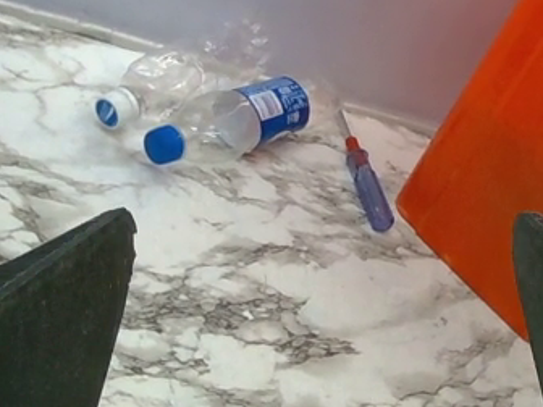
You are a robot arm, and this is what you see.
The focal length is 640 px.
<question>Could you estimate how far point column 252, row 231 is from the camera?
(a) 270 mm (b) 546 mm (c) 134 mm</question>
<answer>b</answer>
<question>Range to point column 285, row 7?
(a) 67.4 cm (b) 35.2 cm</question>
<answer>a</answer>
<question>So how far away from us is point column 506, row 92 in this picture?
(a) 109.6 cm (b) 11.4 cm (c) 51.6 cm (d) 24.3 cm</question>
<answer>c</answer>
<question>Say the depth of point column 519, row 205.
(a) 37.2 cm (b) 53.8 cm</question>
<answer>b</answer>
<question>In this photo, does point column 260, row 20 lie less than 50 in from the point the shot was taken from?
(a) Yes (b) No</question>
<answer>a</answer>
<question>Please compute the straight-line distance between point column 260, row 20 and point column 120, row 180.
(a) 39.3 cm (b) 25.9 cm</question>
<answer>b</answer>
